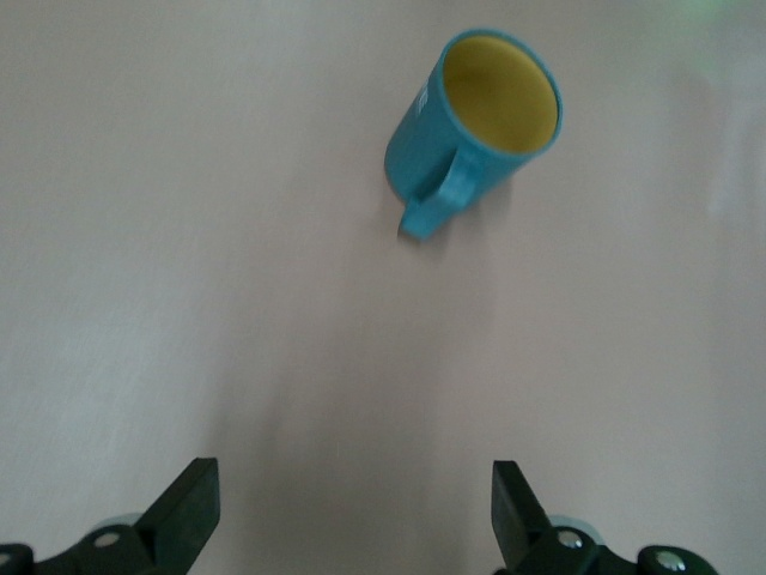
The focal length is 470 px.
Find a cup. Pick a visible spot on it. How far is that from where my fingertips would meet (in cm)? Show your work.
Where the fingertips would meet: pixel (357, 468), depth ≈ 16.4 cm
Cup: pixel (485, 114), depth ≈ 30.1 cm
Ahead = object depth - fingertip depth = 30.1 - 16.4 = 13.7 cm
Right of the fingertips ≈ 7.4 cm
Down from the fingertips ≈ -17.8 cm
Distance = √(ahead² + right² + down²) = √(13.7² + 7.4² + (-17.8)²) = 23.6 cm
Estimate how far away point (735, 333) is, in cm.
41.2
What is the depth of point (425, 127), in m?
0.258
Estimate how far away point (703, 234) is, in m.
0.429
